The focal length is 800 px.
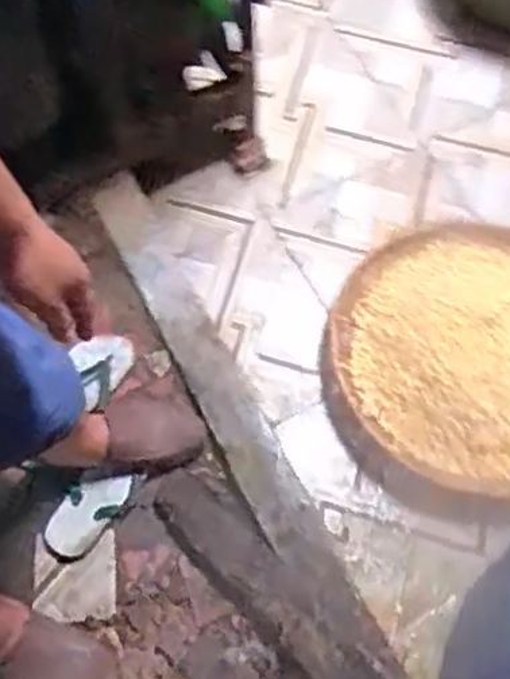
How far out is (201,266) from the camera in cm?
165.2

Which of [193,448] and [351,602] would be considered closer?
[351,602]

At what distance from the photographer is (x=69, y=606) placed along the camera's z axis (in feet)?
4.214

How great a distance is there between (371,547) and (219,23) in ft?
3.218

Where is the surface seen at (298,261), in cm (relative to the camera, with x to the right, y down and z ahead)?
(9.1, -16.4, 166.4)

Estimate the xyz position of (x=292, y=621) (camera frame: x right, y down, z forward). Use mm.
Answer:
(53, 410, 1229)

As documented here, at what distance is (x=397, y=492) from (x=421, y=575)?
0.152 metres

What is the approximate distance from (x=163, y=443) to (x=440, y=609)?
0.548m

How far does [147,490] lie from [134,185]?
57.9 cm

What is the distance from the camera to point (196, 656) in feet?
4.138

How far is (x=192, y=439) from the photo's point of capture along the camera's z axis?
139.8 centimetres

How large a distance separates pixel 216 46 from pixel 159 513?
85.9 cm

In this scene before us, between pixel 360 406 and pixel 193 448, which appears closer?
pixel 193 448

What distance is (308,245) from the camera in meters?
1.674

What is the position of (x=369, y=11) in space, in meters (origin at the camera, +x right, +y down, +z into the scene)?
(0.278, -0.795, 1.888)

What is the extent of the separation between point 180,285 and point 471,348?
549 mm

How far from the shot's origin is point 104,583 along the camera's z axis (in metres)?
1.303

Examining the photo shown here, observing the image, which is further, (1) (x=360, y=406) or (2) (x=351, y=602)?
(1) (x=360, y=406)

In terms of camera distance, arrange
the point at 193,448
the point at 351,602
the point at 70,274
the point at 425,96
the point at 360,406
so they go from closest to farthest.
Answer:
1. the point at 70,274
2. the point at 351,602
3. the point at 193,448
4. the point at 360,406
5. the point at 425,96

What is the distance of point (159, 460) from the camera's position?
4.521 feet

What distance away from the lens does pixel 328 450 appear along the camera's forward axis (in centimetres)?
153.6

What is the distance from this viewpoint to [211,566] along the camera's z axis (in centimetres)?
130.6

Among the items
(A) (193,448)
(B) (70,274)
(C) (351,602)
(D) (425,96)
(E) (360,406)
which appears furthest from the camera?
(D) (425,96)
